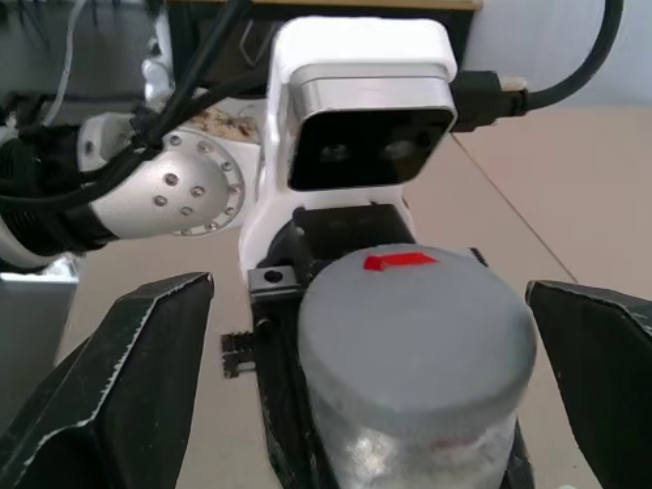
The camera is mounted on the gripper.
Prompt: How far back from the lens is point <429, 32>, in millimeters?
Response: 128mm.

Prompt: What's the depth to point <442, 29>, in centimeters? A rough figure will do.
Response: 13cm.

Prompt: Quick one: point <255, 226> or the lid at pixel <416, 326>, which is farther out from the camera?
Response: Point <255, 226>.

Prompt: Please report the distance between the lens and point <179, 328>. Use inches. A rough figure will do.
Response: 3in.

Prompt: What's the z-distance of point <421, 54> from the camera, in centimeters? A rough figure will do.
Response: 12cm.

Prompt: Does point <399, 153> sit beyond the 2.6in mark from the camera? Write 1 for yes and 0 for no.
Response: 1

